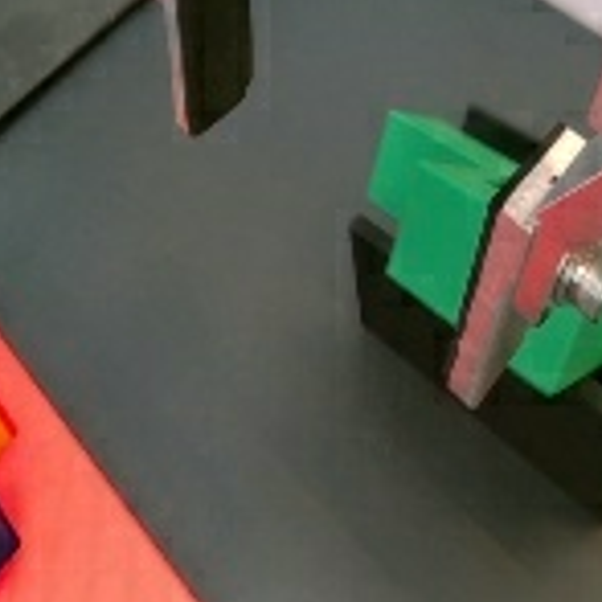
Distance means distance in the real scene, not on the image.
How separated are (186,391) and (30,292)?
11.3 cm

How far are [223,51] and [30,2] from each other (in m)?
0.334

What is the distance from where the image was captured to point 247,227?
13.44 inches

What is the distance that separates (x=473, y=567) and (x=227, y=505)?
99mm

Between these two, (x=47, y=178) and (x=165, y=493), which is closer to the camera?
(x=165, y=493)

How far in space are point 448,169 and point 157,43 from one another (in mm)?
295

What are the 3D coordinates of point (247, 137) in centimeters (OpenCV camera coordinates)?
(-3.1, -7.1, 37.7)

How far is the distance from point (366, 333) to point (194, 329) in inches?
3.31

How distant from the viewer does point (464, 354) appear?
0.128 m

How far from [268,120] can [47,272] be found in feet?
0.463

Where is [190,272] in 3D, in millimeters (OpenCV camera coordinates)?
(-57, -11, 332)

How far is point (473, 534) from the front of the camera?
0.240m

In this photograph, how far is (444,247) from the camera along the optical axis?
20.2 cm

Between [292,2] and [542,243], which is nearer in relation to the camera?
[542,243]

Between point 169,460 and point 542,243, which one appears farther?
point 169,460

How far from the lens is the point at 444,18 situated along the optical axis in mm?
397

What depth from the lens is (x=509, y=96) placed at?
0.353 metres

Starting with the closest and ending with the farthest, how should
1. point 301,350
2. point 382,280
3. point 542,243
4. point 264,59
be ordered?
point 542,243, point 382,280, point 301,350, point 264,59

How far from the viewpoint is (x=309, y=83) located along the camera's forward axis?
390 millimetres

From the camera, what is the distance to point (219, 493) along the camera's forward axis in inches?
10.55

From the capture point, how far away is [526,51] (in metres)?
0.369

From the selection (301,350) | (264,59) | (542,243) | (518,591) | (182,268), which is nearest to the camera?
(542,243)

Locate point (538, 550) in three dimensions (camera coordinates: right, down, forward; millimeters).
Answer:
(87, 69, 233)
